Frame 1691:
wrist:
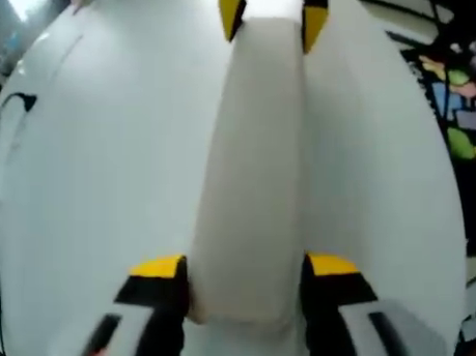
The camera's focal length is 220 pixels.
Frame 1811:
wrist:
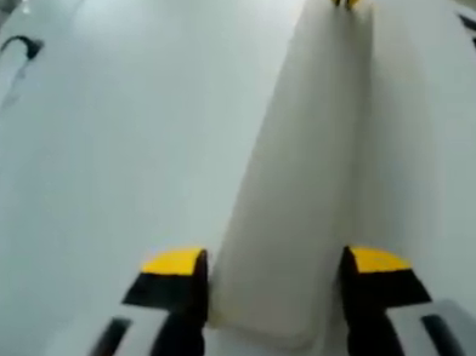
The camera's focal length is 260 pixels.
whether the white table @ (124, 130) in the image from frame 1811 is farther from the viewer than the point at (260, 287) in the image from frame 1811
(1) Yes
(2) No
(1)
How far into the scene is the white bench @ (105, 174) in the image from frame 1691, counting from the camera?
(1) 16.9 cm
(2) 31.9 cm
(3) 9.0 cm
(1)
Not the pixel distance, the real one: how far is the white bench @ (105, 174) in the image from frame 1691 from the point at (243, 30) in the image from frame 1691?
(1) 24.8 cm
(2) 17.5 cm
(2)
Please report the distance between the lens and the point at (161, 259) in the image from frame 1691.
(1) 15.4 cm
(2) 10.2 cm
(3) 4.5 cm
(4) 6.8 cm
(2)
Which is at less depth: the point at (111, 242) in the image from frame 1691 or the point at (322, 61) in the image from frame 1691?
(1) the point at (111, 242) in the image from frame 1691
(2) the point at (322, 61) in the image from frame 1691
(1)
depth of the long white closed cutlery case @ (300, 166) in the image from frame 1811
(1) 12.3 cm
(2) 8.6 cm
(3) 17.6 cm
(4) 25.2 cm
(1)
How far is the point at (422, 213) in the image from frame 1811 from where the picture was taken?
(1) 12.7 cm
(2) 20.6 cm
(1)
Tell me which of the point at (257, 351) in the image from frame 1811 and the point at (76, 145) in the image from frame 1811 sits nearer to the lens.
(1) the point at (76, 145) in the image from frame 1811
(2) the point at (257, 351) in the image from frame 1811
(2)
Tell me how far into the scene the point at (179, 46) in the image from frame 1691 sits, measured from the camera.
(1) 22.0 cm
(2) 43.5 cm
(1)
